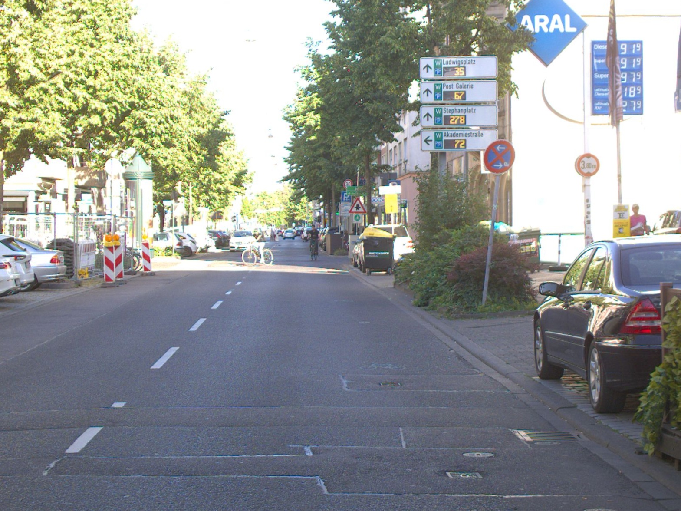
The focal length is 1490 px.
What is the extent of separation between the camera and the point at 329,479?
915 centimetres

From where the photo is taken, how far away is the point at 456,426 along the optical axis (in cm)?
1170

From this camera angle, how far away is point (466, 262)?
28378 mm

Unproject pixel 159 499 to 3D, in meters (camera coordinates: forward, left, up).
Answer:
(8.35, 1.02, -1.36)

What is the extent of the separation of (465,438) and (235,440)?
1722mm

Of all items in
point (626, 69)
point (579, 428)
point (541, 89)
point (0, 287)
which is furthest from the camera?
point (541, 89)

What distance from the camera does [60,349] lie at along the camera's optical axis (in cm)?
1910

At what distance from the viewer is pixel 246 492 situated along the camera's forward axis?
8.66m

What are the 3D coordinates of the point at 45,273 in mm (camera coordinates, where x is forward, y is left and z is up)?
(32151, 6395, -397)

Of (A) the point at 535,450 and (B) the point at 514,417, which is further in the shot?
(B) the point at 514,417

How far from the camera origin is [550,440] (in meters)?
11.4

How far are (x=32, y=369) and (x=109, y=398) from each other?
3118 millimetres

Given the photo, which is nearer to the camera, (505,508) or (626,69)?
(505,508)

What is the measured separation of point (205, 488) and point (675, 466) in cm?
304

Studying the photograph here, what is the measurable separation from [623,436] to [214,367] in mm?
6287

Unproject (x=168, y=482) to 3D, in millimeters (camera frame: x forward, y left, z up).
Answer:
(9091, 1053, -1382)

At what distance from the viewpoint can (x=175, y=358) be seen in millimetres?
17200

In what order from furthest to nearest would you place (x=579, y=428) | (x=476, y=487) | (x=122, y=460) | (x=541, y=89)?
(x=541, y=89), (x=579, y=428), (x=122, y=460), (x=476, y=487)

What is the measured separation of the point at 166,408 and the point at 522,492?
182 inches

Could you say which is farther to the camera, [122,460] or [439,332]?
[439,332]

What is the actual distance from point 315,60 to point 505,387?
4896 cm

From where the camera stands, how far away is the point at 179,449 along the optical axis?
10.3m

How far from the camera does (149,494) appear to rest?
8.65 metres
